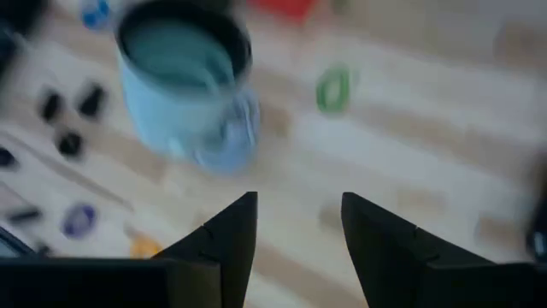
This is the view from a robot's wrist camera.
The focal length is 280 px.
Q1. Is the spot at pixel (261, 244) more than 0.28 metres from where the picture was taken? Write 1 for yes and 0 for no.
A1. 1

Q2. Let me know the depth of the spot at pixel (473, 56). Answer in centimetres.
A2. 32.2 centimetres

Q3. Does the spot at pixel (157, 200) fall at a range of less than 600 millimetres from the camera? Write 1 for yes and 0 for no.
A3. 1

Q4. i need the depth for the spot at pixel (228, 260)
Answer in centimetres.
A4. 6.5 centimetres

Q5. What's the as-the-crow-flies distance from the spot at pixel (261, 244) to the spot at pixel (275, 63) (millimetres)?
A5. 243 millimetres

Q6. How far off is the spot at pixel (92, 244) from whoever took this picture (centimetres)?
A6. 41.7 centimetres

